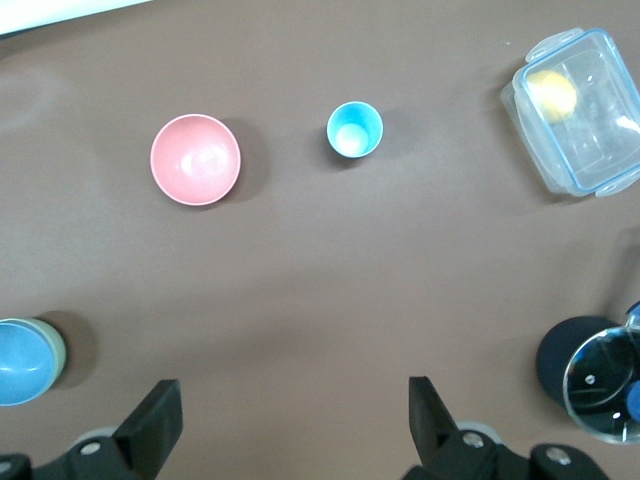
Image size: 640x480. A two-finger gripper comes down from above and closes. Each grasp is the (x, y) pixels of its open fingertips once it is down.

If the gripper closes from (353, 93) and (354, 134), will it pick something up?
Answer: Yes

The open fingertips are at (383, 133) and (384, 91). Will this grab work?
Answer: No

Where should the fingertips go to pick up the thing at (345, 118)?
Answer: [[328, 118], [383, 137]]

